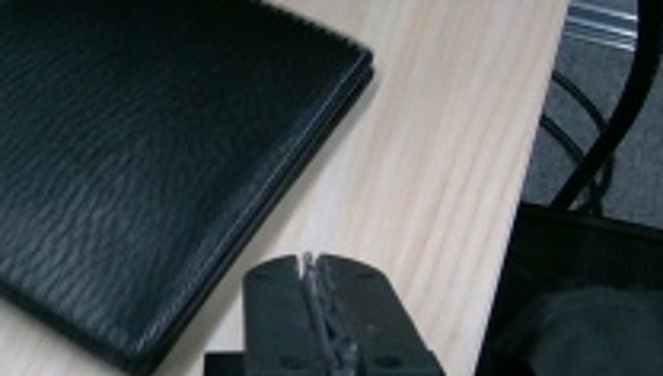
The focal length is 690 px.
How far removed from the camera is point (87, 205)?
5.57 inches

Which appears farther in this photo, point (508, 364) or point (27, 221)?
point (508, 364)

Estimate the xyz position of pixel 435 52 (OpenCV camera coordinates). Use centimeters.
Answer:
(2.8, -3.7, 20.0)

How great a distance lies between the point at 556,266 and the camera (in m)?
0.338

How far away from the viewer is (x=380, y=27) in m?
0.205

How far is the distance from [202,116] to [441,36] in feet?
0.258

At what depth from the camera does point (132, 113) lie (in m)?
0.158

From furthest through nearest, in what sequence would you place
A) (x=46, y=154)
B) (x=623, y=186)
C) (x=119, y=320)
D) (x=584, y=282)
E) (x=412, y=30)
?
(x=623, y=186)
(x=584, y=282)
(x=412, y=30)
(x=46, y=154)
(x=119, y=320)

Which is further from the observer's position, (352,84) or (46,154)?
(352,84)

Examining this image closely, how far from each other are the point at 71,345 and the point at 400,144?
9.3 centimetres

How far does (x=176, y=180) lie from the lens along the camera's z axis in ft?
0.487

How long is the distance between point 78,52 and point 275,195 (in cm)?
6.3

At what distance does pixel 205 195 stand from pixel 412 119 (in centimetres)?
6.3

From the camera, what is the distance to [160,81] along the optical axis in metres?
0.166

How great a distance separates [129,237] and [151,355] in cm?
2.6

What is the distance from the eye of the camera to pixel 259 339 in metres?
0.079

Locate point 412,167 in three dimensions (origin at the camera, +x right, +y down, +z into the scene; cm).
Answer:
(1.9, -0.5, 17.4)

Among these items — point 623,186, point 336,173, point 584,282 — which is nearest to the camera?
point 336,173

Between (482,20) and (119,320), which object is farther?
(482,20)

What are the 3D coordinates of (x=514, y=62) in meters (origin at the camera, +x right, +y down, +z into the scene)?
(0.049, -0.034, 0.200)

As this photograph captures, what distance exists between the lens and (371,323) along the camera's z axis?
0.083 m

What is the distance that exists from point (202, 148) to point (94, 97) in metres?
0.030

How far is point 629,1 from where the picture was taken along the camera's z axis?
1.143 m
